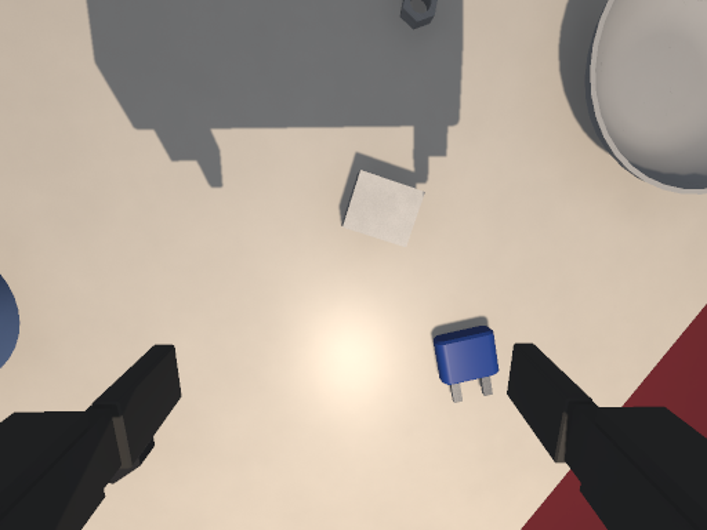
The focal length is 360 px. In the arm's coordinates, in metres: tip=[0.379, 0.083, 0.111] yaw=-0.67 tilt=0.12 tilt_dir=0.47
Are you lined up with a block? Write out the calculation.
Block: at (383, 209)
Where the gripper would land: (336, 282)
Error right in the image ≈ 0.028 m
Error up in the image ≈ 0.050 m
Image right, in the arm's axes = (cos(yaw), sin(yaw)) = (cos(-0.67), sin(-0.67)) = (0.784, -0.621)
Image up, in the arm's axes = (-sin(yaw), cos(yaw)) = (0.621, 0.784)
Move = error right · image right + error up · image up = 0.028 · (0.784, -0.621) + 0.050 · (0.621, 0.784) = (0.053, 0.022) m
Goal = tip + move = (0.379, 0.083) + (0.053, 0.022) = (0.432, 0.105) m
Distance to move = √(0.053² + 0.022²) = 0.057 m
Lined up (within 0.02 m)? 0.057 ≥ 0.02, so no
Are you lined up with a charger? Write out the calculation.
Charger: at (467, 359)
Where the gripper would land: (336, 282)
Error right in the image ≈ 0.089 m
Error up in the image ≈ -0.051 m
Image right, in the arm's axes = (cos(yaw), sin(yaw)) = (cos(-0.67), sin(-0.67)) = (0.784, -0.621)
Image up, in the arm's axes = (-sin(yaw), cos(yaw)) = (0.621, 0.784)
Move = error right · image right + error up · image up = 0.089 · (0.784, -0.621) + (-0.051) · (0.621, 0.784) = (0.038, -0.095) m
Goal = tip + move = (0.379, 0.083) + (0.038, -0.095) = (0.417, -0.012) m
Distance to move = √(0.038² + (-0.095)²) = 0.102 m
Lined up (within 0.02 m)? 0.102 ≥ 0.02, so no
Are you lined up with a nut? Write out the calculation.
Nut: at (417, 17)
Where the gripper would land: (336, 282)
Error right in the image ≈ 0.048 m
Error up in the image ≈ 0.162 m
Image right, in the arm's axes = (cos(yaw), sin(yaw)) = (cos(-0.67), sin(-0.67)) = (0.784, -0.621)
Image up, in the arm's axes = (-sin(yaw), cos(yaw)) = (0.621, 0.784)
Move = error right · image right + error up · image up = 0.048 · (0.784, -0.621) + 0.162 · (0.621, 0.784) = (0.138, 0.097) m
Goal = tip + move = (0.379, 0.083) + (0.138, 0.097) = (0.517, 0.180) m
Distance to move = √(0.138² + 0.097²) = 0.169 m
Lined up (within 0.02 m)? 0.169 ≥ 0.02, so no
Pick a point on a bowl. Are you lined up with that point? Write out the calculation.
Bowl: at (652, 90)
Where the gripper would land: (336, 282)
Error right in the image ≈ 0.206 m
Error up in the image ≈ 0.127 m
Image right, in the arm's axes = (cos(yaw), sin(yaw)) = (cos(-0.67), sin(-0.67)) = (0.784, -0.621)
Image up, in the arm's axes = (-sin(yaw), cos(yaw)) = (0.621, 0.784)
Move = error right · image right + error up · image up = 0.206 · (0.784, -0.621) + 0.127 · (0.621, 0.784) = (0.240, -0.028) m
Goal = tip + move = (0.379, 0.083) + (0.240, -0.028) = (0.619, 0.055) m
Distance to move = √(0.240² + (-0.028)²) = 0.242 m
Lined up (within 0.02 m)? 0.242 ≥ 0.02, so no
